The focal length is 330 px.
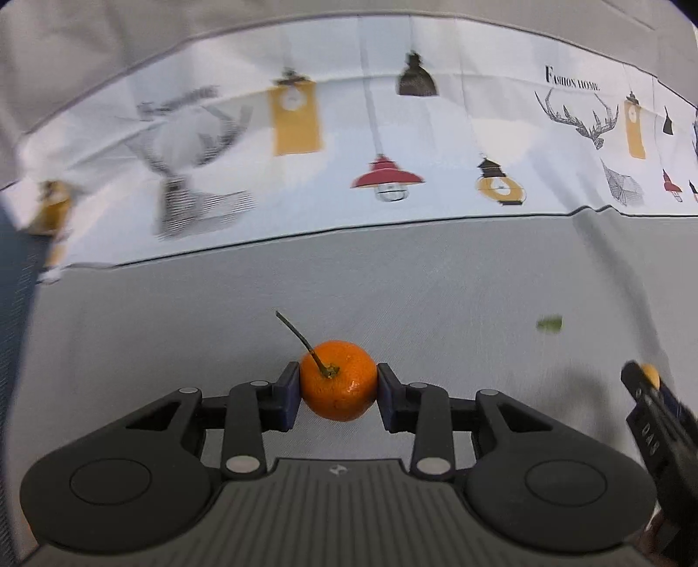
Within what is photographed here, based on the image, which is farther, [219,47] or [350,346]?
[219,47]

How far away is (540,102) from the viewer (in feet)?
1.19

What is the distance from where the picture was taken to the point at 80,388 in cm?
23.4

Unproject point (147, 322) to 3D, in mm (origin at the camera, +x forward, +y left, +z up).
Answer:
(275, 187, -29)

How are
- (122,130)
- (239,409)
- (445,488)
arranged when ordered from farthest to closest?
(122,130)
(239,409)
(445,488)

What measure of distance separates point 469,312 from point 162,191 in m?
0.38

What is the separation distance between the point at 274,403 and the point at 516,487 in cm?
7.4

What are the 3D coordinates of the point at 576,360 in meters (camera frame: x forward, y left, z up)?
(0.232, -0.212, -0.062)

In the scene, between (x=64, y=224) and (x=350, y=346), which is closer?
(x=350, y=346)

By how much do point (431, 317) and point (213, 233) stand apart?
236 millimetres

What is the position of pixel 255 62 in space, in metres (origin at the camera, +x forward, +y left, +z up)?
(0.308, 0.102, 0.275)

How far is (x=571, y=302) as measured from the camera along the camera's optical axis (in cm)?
26.1

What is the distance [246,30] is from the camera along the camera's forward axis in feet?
0.91

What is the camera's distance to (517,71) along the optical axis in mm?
344

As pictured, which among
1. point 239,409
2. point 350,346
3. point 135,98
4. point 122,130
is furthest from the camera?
point 122,130

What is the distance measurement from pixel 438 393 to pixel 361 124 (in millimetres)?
370

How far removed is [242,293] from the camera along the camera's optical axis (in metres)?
0.29

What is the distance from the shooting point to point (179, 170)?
360 millimetres

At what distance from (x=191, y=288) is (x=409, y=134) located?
12.36 inches

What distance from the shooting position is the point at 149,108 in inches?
12.63

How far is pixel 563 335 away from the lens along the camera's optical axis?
0.25m

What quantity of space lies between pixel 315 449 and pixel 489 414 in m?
0.17
